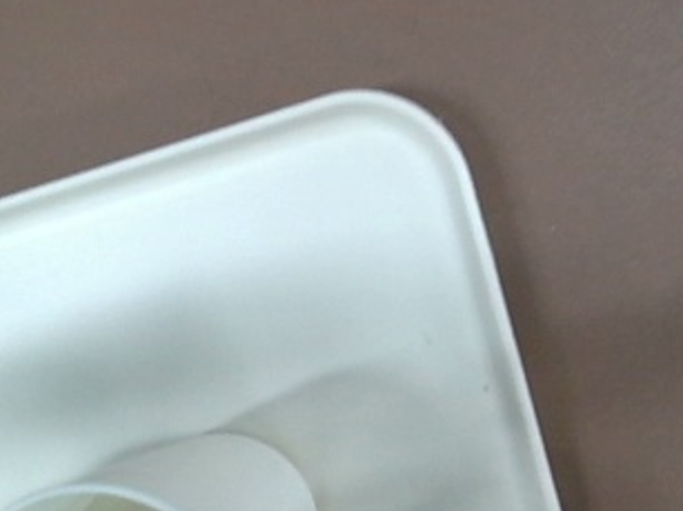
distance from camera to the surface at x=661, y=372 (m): 0.240
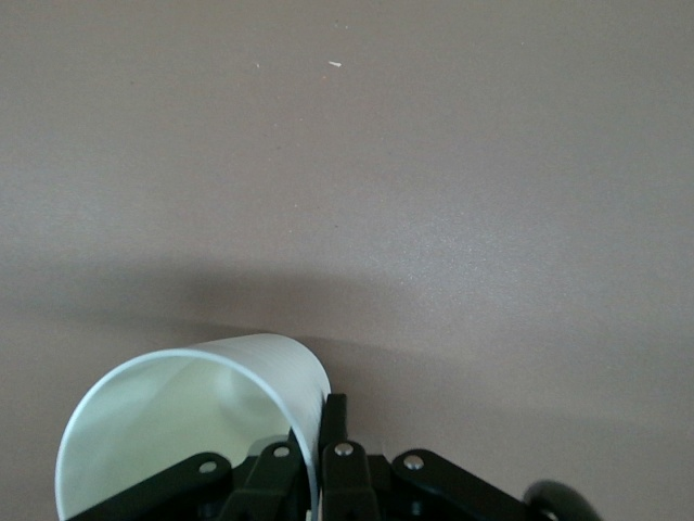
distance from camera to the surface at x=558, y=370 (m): 0.201
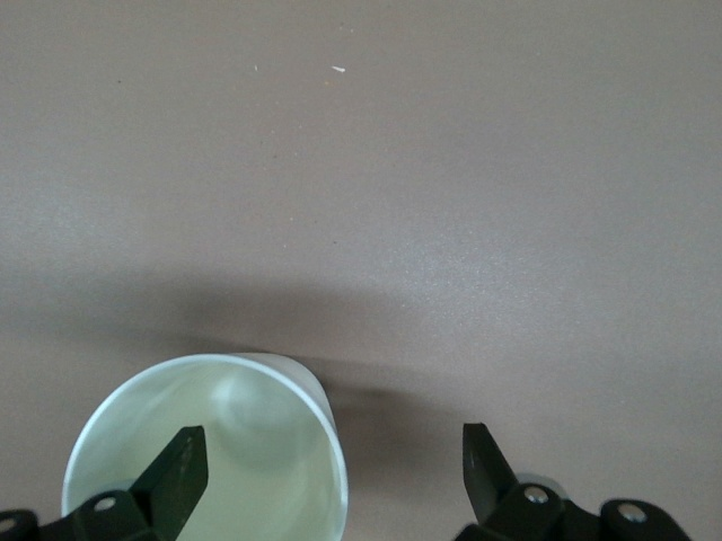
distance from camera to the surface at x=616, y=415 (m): 0.194
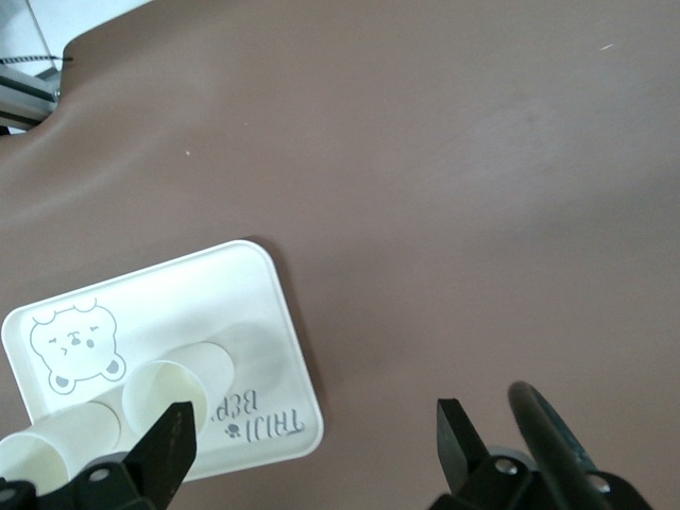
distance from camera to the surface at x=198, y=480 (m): 0.431
